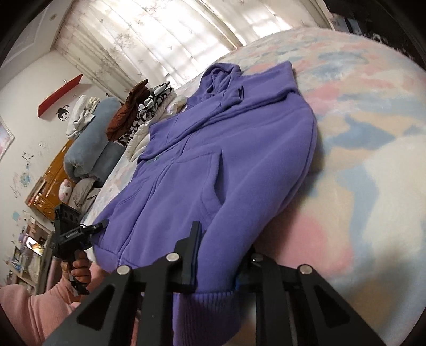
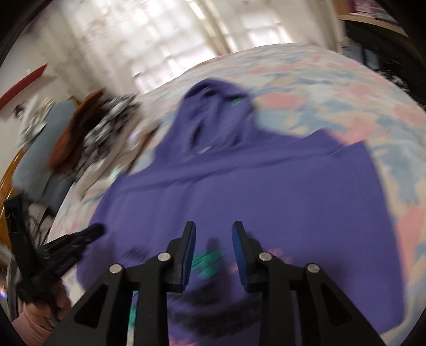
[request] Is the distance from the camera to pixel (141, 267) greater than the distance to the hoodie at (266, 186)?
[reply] no
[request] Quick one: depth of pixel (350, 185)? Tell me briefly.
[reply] 139mm or so.
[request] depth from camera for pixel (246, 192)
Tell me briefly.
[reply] Somewhere near 202mm.
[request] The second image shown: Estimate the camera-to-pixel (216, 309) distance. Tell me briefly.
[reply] Approximately 125mm.
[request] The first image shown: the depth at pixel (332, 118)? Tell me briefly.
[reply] It's roughly 151mm from the lens.
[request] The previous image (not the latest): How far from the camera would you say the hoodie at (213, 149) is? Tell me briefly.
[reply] 240mm, roughly.
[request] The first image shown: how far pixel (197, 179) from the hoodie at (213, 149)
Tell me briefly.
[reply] 58mm or so.
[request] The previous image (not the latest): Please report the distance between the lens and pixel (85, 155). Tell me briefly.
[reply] Its depth is about 797mm.
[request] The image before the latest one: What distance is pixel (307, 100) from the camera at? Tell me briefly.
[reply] 204mm or so.
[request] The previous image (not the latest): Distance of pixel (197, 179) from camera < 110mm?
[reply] no
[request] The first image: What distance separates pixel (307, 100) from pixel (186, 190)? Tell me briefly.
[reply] Approximately 232mm.
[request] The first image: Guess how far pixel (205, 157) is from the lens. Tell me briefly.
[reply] Roughly 235mm.
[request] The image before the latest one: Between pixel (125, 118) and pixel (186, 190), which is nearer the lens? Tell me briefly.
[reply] Looks like pixel (186, 190).
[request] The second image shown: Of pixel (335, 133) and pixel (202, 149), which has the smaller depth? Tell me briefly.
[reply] Should be pixel (335, 133).
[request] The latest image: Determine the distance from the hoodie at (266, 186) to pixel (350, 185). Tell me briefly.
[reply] About 109mm apart.
